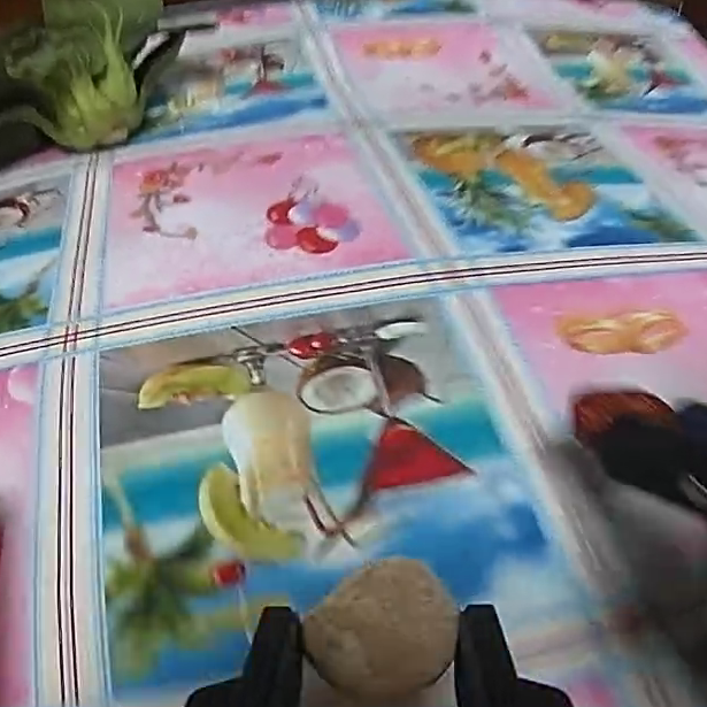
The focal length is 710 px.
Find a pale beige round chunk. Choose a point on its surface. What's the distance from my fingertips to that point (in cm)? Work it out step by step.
Where the fingertips would meet: pixel (371, 636), depth ≈ 13.1 cm
Pale beige round chunk: pixel (383, 636), depth ≈ 11.3 cm
Forward = object depth - fingertip depth = 11.3 - 13.1 = -1.8 cm
Right of the fingertips ≈ 0.2 cm
Down from the fingertips ≈ -0.5 cm
Distance = √(forward² + right² + down²) = √((-1.8)² + 0.2² + (-0.5)²) = 1.9 cm
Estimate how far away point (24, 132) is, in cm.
31.8
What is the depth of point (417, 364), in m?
0.234
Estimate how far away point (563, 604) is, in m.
0.180
